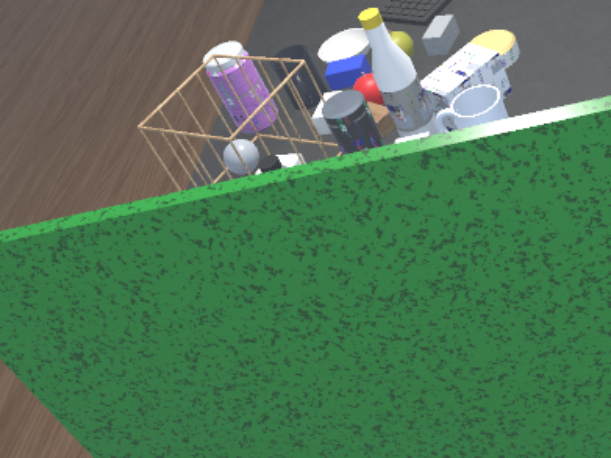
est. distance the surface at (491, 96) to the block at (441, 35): 29 cm
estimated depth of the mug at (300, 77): 163 cm
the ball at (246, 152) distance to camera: 156 cm
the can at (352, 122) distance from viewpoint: 139 cm
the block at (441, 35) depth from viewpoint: 160 cm
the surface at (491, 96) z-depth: 135 cm
